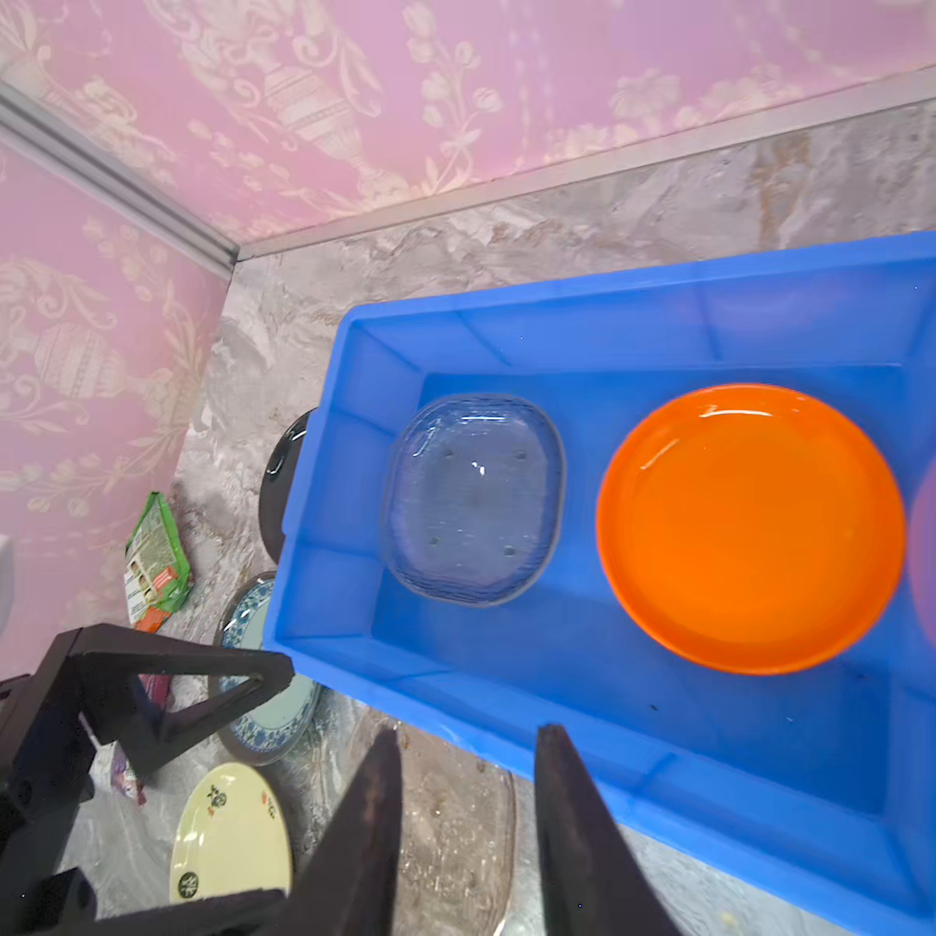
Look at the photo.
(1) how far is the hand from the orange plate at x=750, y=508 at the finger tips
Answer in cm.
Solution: 25.8cm
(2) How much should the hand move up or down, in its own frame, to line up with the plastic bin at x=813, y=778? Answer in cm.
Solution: down 16.1cm
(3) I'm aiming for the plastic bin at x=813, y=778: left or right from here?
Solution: right
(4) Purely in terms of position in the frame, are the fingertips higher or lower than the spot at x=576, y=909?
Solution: higher
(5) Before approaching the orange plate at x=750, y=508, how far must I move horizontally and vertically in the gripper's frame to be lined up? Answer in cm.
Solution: right 16.3cm, down 7.0cm
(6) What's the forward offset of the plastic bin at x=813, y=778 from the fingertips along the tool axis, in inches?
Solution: 4.0in
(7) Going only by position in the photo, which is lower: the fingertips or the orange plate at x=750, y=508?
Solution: the fingertips
